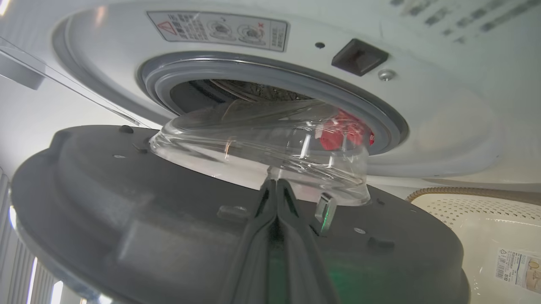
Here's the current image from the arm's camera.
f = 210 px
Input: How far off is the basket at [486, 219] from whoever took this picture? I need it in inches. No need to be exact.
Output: 15 in
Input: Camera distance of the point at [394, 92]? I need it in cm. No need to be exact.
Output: 13 cm
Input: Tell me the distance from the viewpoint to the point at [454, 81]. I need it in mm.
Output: 102 mm
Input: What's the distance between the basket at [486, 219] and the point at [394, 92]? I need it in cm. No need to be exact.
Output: 46 cm
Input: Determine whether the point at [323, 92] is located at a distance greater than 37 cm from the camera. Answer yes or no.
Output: no
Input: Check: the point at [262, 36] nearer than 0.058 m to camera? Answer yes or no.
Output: no
